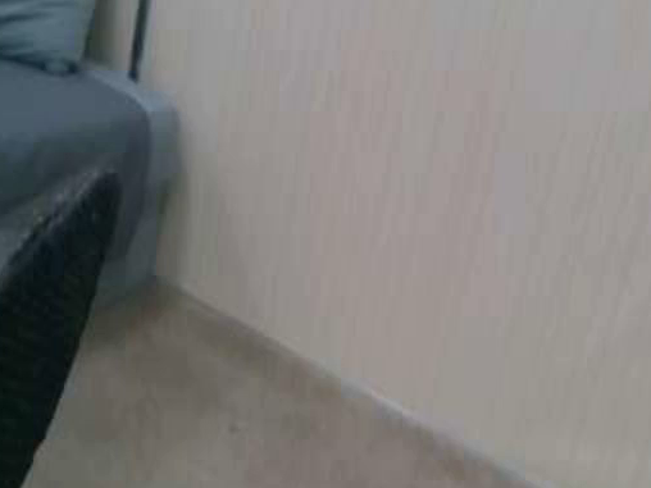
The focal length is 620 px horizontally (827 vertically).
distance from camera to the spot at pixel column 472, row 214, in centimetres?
101.0 cm
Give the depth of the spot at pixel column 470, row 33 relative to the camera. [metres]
0.951 m
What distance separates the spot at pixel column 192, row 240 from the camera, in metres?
1.229 m
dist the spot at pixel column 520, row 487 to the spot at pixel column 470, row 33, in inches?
22.4 in
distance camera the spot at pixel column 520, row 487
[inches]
42.1 in
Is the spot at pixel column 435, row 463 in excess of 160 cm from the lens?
no
